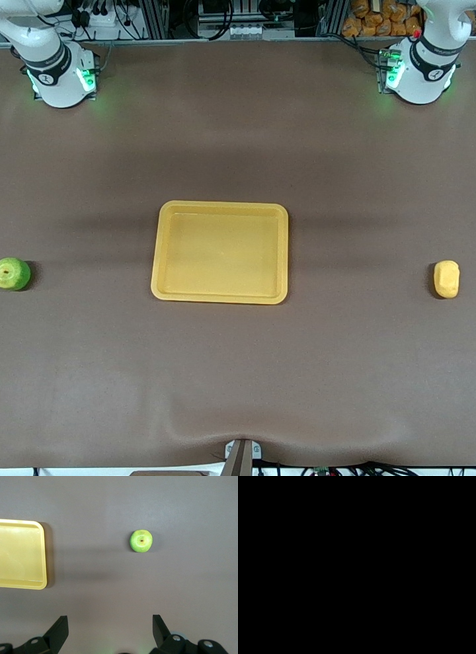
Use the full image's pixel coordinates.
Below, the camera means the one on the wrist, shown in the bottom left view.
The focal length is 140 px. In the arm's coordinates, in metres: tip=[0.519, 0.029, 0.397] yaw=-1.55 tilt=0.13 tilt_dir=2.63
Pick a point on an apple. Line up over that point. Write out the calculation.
Apple: pixel (141, 540)
Spot straight below the gripper: (122, 557)
Error right in the picture ≈ 0.063 m
Error up in the picture ≈ 0.067 m
Picture right, in the arm's axes = (cos(yaw), sin(yaw)) = (cos(-1.55), sin(-1.55)) = (0.021, -1.000)
Picture up, in the arm's axes = (-sin(yaw), cos(yaw)) = (1.000, 0.021)
Move = error right * picture right + error up * picture up = 0.063 * (0.021, -1.000) + 0.067 * (1.000, 0.021) = (0.068, -0.062) m
New position = tip + move = (0.519, 0.029) + (0.068, -0.062) = (0.587, -0.033) m
Length of the move = sqrt(0.068^2 + (-0.062)^2) = 0.092 m
Lined up before the move (within 0.02 m)? 0.092 >= 0.02, so no
